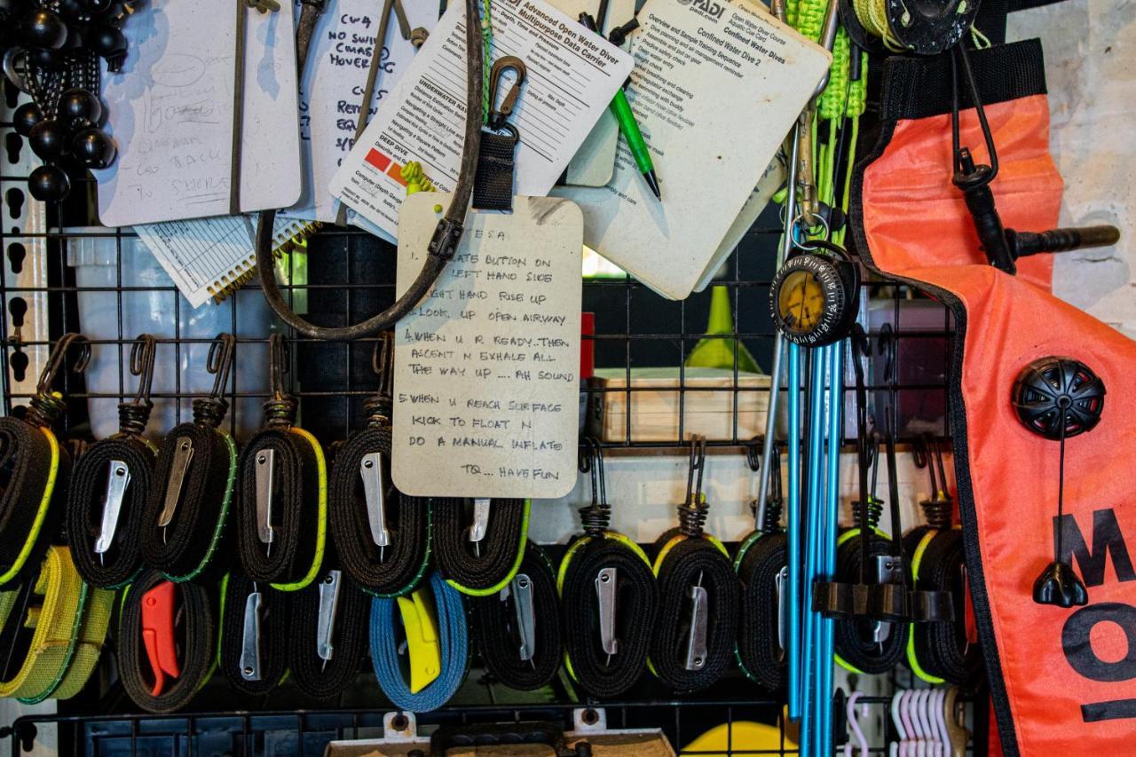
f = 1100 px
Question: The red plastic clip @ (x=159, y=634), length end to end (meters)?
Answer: 0.078

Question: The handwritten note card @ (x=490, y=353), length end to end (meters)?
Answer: 0.209

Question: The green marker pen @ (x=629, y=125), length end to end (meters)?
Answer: 0.140

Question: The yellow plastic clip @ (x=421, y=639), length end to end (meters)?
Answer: 0.070

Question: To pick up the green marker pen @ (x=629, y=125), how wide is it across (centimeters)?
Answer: 1.2

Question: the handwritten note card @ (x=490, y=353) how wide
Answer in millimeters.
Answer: 127

